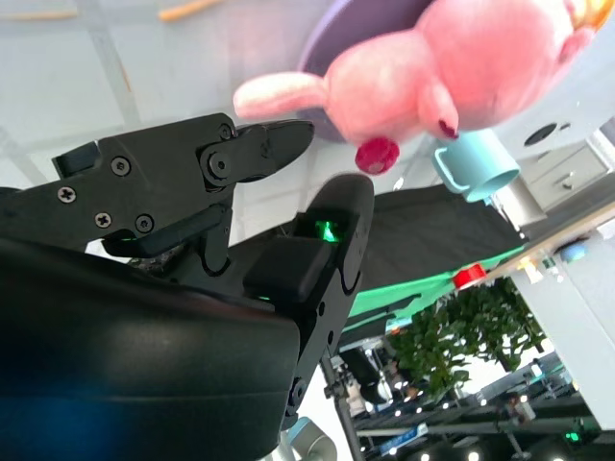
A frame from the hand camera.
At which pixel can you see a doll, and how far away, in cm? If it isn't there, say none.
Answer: column 452, row 77, 26.3 centimeters
